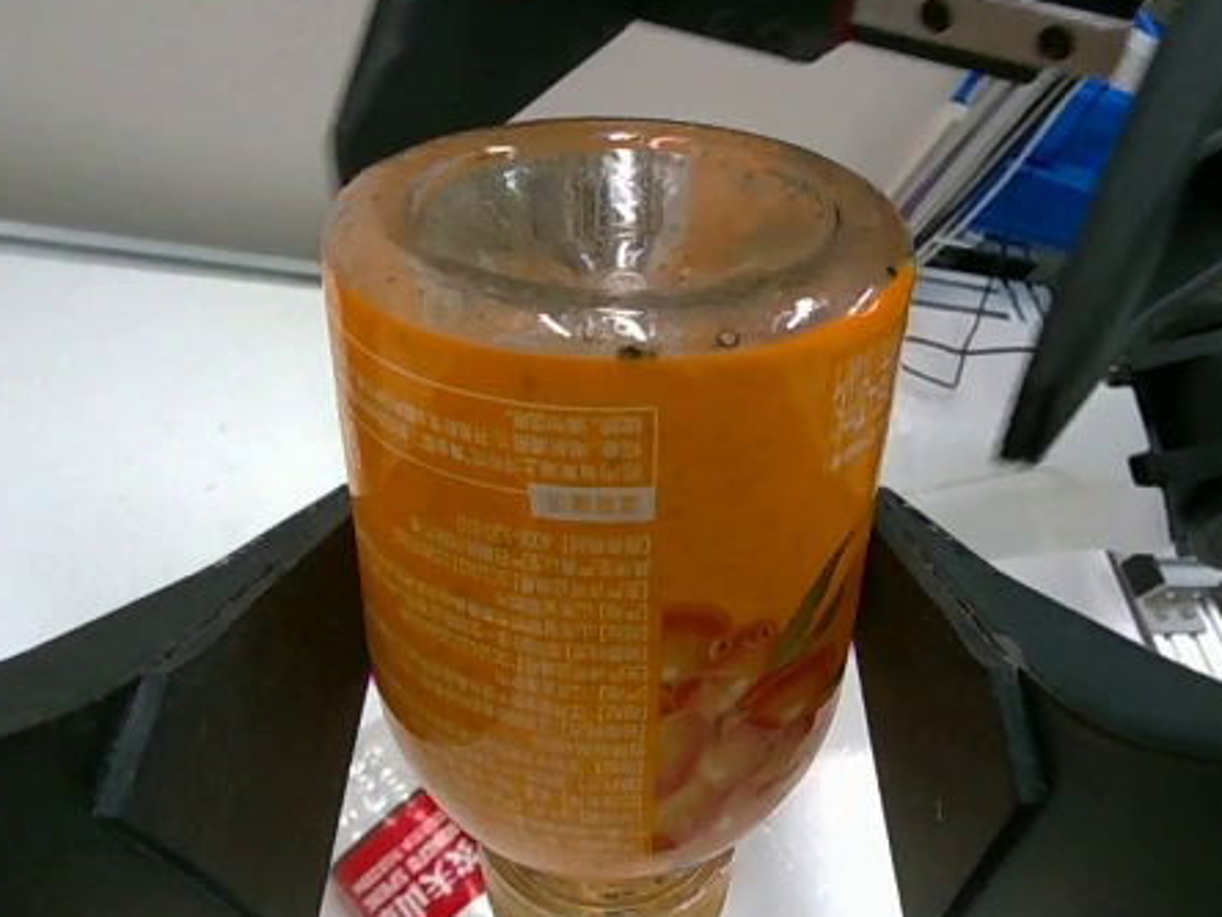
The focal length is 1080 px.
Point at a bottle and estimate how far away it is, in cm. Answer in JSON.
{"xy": [617, 516], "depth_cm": 10.2}
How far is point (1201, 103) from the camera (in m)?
0.110
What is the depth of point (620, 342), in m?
0.095
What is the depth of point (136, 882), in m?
0.076
